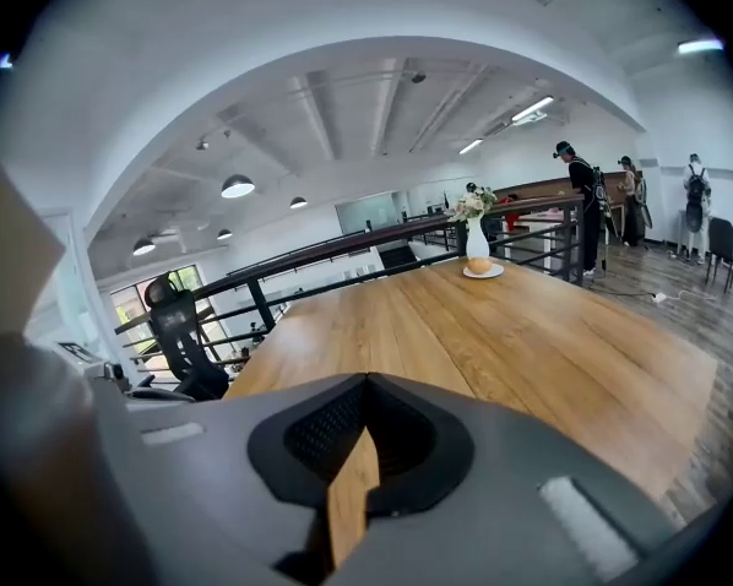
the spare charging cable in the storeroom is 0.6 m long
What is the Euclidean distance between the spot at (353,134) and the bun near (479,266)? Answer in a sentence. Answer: It's about 5.50 m.
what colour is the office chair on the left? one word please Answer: black
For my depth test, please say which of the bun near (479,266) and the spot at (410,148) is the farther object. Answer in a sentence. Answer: It's the spot at (410,148).
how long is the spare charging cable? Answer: 0.6 m
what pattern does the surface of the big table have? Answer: wood grain
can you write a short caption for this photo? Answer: a gripper hovers over a wooden table with a vase of flowers while people stand in the background.
